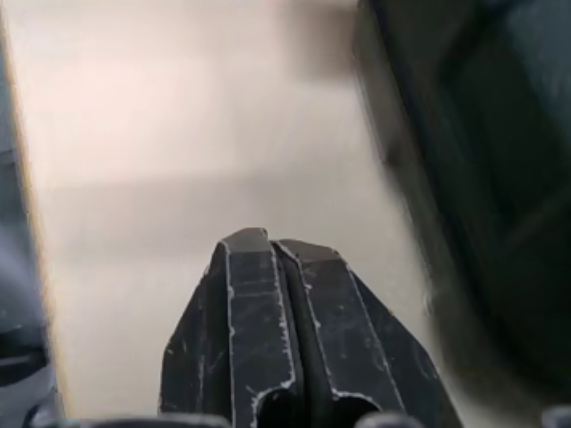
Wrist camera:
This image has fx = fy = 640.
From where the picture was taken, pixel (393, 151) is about 5.9 in away.
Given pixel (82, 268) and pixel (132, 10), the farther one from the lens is pixel (132, 10).
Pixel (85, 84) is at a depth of 5.9 in.
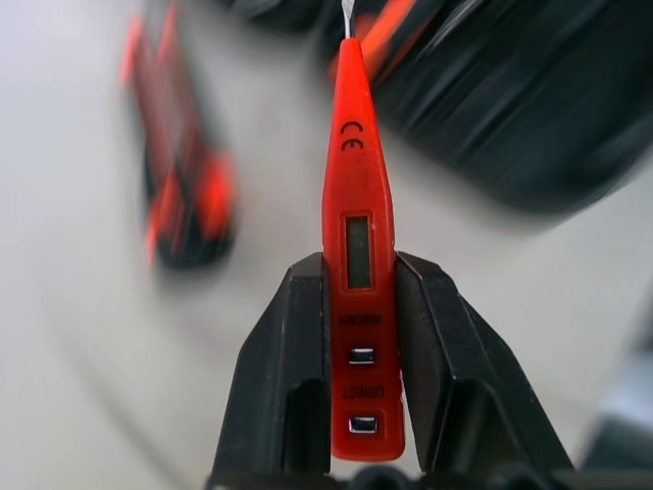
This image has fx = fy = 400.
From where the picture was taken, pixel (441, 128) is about 6.2 in away.
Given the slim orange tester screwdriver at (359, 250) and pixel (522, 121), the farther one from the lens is pixel (522, 121).
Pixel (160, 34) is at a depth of 7.2 in.
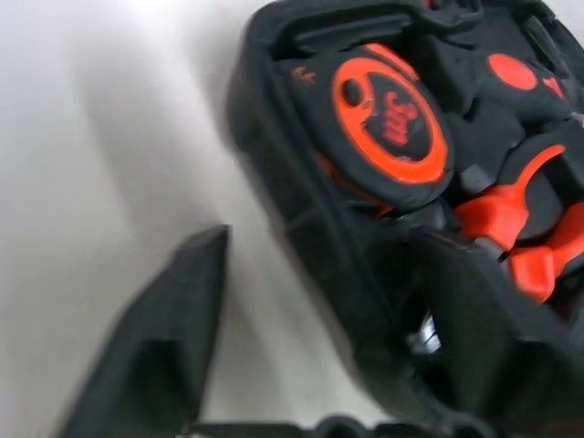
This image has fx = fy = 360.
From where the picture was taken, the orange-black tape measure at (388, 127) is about 4.2 in away.
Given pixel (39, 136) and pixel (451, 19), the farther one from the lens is pixel (451, 19).
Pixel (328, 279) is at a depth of 3.9 in.
